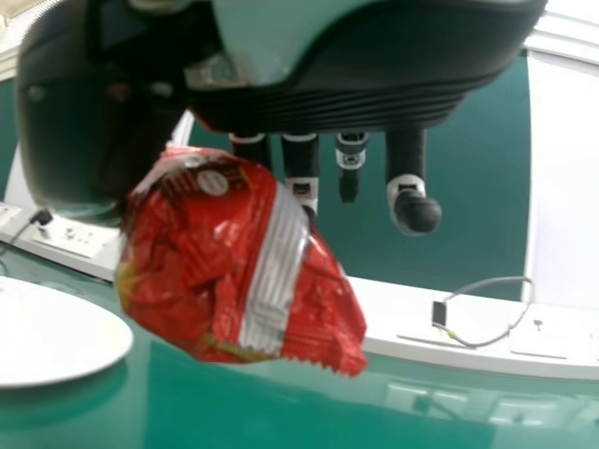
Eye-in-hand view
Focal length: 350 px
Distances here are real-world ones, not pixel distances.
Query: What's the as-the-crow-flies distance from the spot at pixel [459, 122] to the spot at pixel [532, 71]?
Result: Around 144 mm.
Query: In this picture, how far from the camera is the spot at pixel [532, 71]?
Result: That's 438 mm.
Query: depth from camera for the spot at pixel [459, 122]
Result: It's about 468 mm away.
